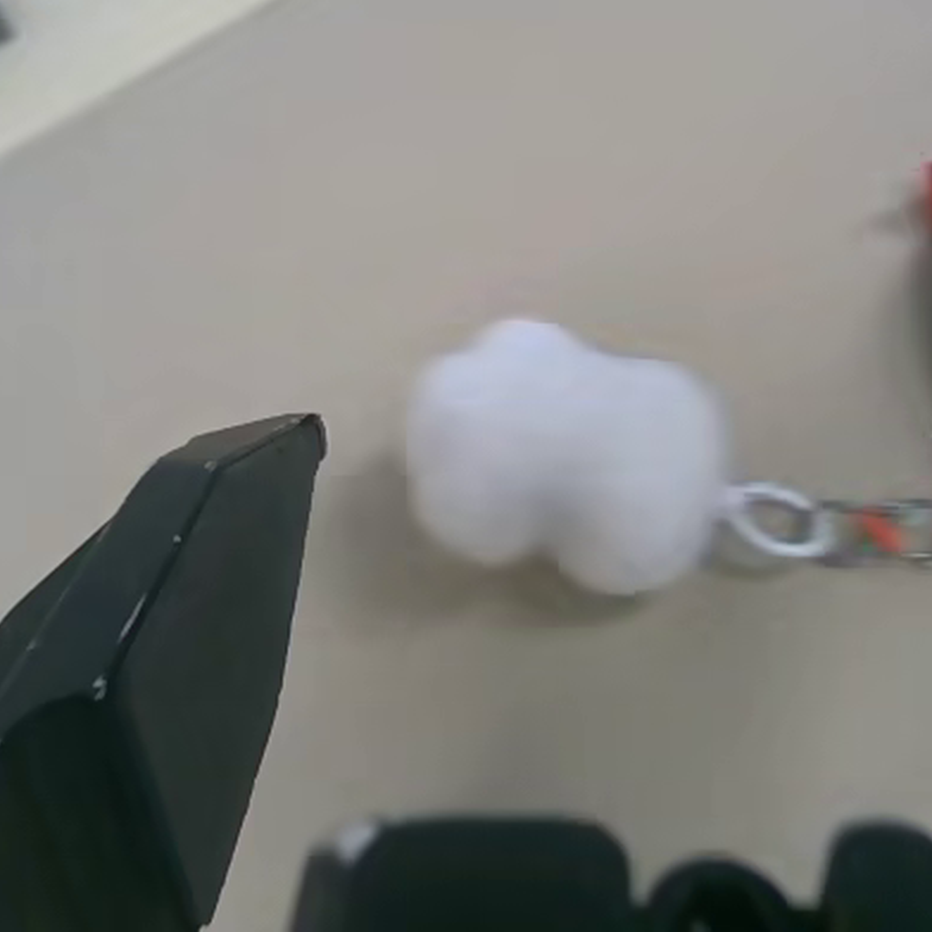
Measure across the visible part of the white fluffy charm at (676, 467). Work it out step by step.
True size: about 4.9 cm
Endpoints: (648, 591), (698, 378)
Apparent size = sqrt((698 - 648)^2 + (591 - 378)^2) = 219 px
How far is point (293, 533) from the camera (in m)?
0.09
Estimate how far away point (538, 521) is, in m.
0.20
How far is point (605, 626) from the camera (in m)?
0.19
